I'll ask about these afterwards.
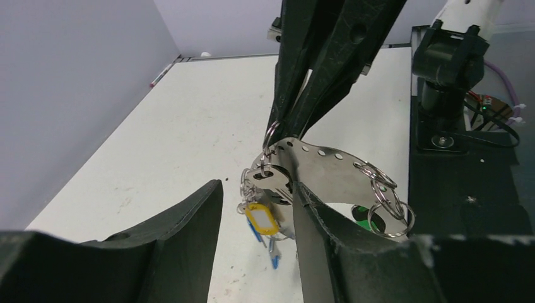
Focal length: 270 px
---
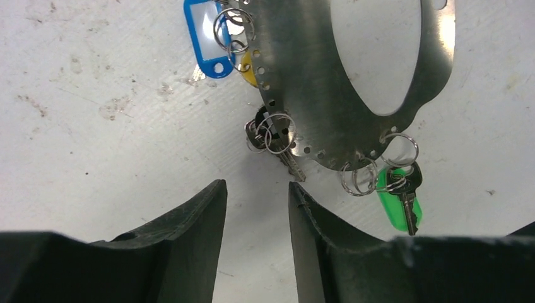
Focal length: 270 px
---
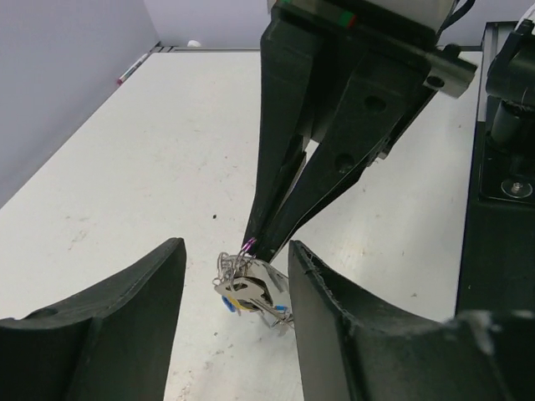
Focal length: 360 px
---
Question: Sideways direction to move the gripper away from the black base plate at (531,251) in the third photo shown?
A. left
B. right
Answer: A

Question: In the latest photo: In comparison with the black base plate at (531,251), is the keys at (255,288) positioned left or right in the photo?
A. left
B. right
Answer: A

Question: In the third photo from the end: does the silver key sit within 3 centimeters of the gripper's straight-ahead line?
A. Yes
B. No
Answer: A

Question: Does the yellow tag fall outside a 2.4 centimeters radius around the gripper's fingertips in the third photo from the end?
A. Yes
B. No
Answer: A

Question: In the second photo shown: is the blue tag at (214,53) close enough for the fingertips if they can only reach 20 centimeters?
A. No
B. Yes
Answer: B

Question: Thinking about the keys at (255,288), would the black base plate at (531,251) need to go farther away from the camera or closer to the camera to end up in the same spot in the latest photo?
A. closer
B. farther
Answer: A

